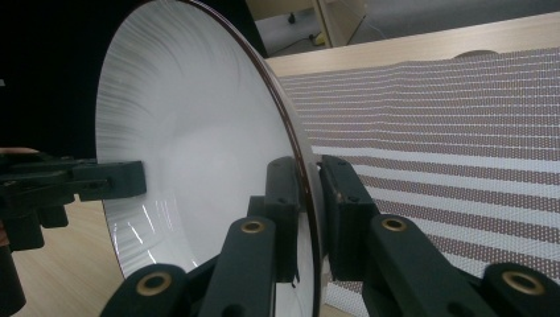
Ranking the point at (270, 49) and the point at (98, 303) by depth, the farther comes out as the point at (270, 49).
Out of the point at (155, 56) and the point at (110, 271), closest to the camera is the point at (155, 56).
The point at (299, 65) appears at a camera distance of 48.0 cm.
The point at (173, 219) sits 20.0 cm from the camera.
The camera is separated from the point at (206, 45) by 13.7 cm.
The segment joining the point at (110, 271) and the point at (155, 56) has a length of 26.6 cm.
